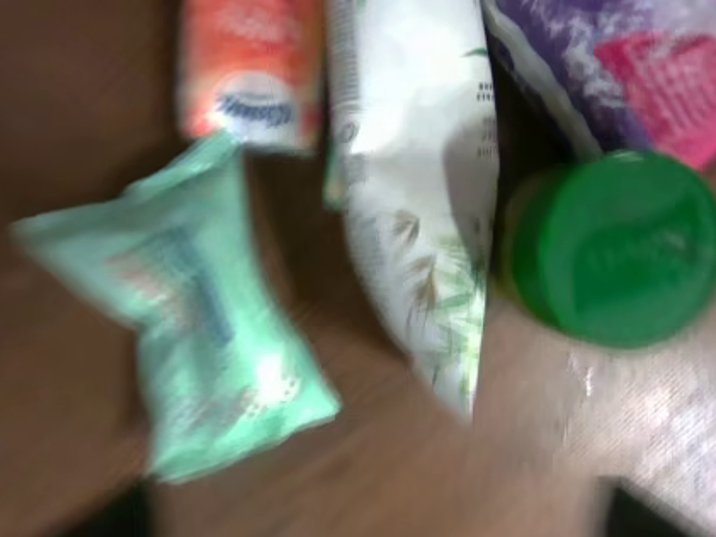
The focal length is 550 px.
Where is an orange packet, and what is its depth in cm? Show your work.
Position in the image: (252, 39)
Opposite edges: (181, 72), (321, 76)
Apparent size = √((321 - 181)² + (76 - 72)²) = 140 px
Real size ≈ 5.7 cm
Distance = focal length × real size / apparent size = 550 × 5.7 / 140 = 22.4 cm
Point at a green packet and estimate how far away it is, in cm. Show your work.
Position in the image: (150, 252)
Opposite edges: (125, 192), (243, 456)
Apparent size = √((243 - 125)² + (456 - 192)²) = 289 px
Real size ≈ 11.8 cm
Distance = focal length × real size / apparent size = 550 × 11.8 / 289 = 22.5 cm
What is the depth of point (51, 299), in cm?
24.6
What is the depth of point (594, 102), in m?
0.205
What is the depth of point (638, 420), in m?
0.280
